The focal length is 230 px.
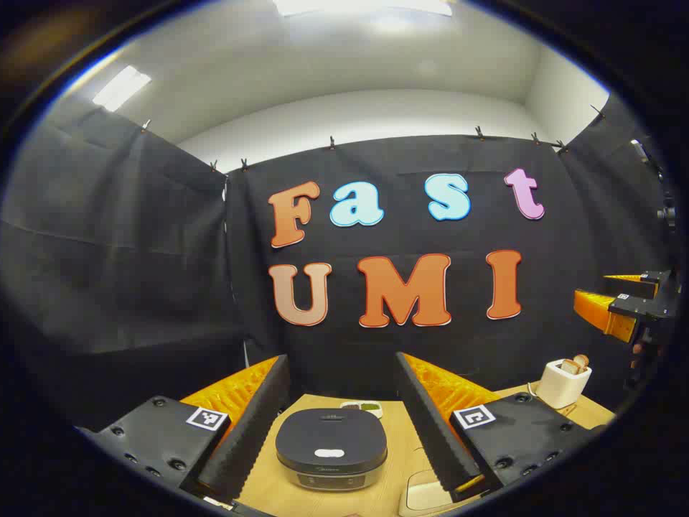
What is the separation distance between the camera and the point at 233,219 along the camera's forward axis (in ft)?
3.84

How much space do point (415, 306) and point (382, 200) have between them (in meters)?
0.52

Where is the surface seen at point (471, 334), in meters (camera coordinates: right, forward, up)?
(0.485, 0.729, -0.320)

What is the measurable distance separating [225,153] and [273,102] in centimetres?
75.3

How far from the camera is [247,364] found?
1.04 metres

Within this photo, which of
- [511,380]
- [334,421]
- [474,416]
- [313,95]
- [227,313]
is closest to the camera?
[474,416]

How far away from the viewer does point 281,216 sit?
108.9 centimetres

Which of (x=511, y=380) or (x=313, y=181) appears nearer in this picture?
(x=511, y=380)

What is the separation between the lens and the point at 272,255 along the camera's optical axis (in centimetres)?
107.9

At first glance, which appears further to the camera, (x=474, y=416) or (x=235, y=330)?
(x=235, y=330)

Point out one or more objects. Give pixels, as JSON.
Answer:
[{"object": "closed rice cooker", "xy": [330, 448]}]

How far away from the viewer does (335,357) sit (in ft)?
3.04

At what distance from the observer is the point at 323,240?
3.286ft

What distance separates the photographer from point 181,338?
0.69m

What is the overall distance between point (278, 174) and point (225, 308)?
2.816ft

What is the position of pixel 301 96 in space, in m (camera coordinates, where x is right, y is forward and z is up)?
(-0.385, 1.626, 1.737)

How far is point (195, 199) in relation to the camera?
950 millimetres

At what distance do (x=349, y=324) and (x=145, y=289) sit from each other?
2.708 ft
